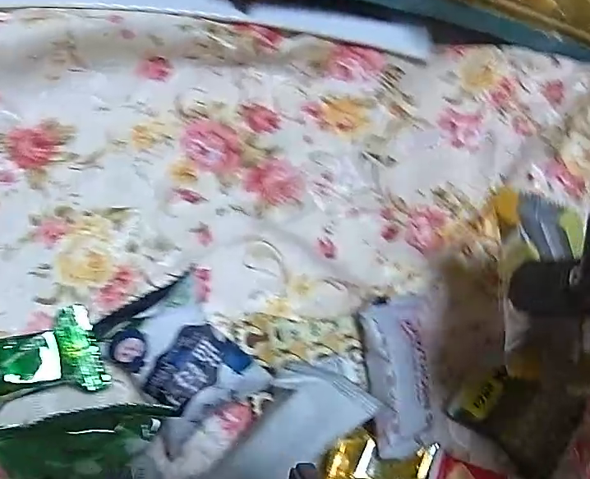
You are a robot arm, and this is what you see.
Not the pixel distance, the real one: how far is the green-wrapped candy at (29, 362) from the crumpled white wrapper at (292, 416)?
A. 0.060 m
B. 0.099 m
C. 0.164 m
B
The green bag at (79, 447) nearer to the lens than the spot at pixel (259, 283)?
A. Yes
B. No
A
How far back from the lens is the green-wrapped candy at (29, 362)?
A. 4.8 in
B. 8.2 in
B
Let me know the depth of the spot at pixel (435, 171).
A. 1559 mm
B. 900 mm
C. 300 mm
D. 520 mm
C
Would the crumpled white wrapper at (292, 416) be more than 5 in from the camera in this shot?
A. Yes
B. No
A
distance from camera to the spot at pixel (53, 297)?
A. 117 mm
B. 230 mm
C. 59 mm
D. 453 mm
B
